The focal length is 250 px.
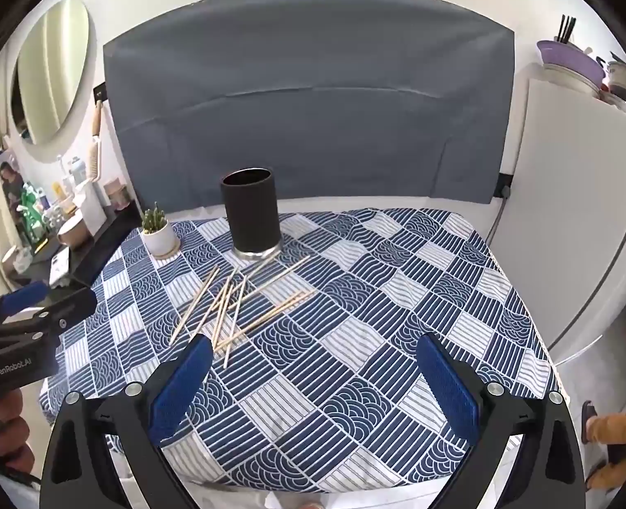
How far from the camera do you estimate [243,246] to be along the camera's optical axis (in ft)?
1.667

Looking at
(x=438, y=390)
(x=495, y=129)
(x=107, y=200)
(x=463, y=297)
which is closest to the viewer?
(x=438, y=390)

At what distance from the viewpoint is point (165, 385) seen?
0.067m

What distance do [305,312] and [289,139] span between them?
0.430 metres

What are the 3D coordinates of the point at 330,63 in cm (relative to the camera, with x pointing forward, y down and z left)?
(46.9, -44.9, -4.3)

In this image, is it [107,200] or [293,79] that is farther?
[107,200]

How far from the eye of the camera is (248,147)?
60.3cm

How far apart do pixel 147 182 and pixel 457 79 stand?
3.077 ft

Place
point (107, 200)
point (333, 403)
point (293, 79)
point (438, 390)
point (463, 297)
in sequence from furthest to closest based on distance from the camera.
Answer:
point (107, 200) → point (293, 79) → point (463, 297) → point (333, 403) → point (438, 390)

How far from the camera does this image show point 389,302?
415mm

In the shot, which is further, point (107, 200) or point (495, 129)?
point (107, 200)

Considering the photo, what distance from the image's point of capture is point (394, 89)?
504 mm

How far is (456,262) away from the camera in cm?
48.9

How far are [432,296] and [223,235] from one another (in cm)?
48.4

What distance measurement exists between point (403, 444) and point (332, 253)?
38.0cm

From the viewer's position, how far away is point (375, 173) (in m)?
0.657

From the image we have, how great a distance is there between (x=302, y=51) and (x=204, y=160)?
38.4cm

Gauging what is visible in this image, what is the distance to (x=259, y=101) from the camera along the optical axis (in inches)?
20.68

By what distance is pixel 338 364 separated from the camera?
1.086ft

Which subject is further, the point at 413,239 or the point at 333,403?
the point at 413,239

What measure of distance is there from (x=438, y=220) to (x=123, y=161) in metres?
0.934

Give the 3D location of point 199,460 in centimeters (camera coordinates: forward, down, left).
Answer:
(21.2, 25.5, 14.3)

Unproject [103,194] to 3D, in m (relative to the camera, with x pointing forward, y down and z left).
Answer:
(0.596, -0.205, 0.680)
